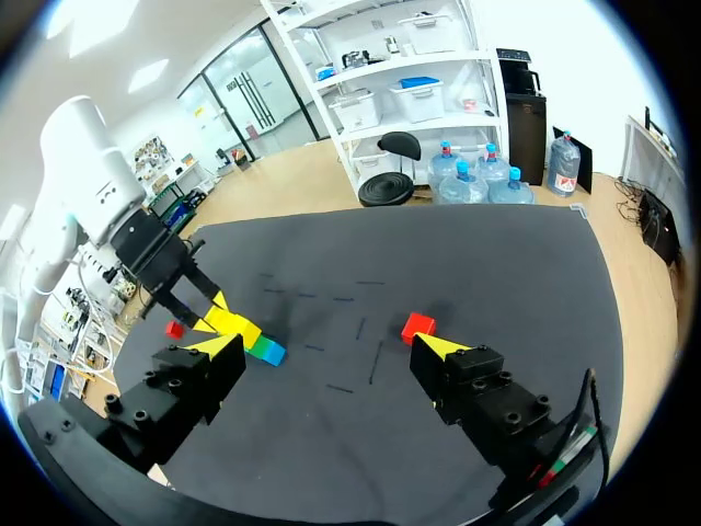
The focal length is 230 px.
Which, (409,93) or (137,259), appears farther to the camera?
(409,93)

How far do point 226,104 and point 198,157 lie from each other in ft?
4.25

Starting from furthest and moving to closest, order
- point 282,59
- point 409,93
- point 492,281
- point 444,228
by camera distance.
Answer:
point 282,59 > point 409,93 > point 444,228 > point 492,281

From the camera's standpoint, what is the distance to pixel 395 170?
1.47 metres

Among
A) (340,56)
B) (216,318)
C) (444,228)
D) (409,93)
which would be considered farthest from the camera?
(340,56)

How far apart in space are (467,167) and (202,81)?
420.3 centimetres

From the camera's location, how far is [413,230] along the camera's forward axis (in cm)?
38.3

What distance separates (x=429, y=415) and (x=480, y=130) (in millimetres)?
1644

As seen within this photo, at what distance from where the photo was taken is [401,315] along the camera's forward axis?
29.1 centimetres

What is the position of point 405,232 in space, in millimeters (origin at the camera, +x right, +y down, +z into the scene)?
(121, -39, 386)

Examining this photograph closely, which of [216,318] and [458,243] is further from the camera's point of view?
[458,243]

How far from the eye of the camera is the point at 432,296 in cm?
29.1

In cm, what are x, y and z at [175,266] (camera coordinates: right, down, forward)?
(-17.8, 1.3, 21.5)

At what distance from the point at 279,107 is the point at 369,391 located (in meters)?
3.75

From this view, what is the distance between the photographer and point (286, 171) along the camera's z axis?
2868 mm

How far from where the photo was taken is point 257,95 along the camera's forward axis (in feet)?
9.26

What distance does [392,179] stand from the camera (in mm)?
1197

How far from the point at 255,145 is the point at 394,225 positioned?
400.3 centimetres

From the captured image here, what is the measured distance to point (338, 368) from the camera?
27.2 cm

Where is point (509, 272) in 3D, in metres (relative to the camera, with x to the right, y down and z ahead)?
(0.246, 0.024, 0.259)

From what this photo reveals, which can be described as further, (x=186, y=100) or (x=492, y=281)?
(x=186, y=100)

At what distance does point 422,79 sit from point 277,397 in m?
1.63

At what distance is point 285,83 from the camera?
2.61m
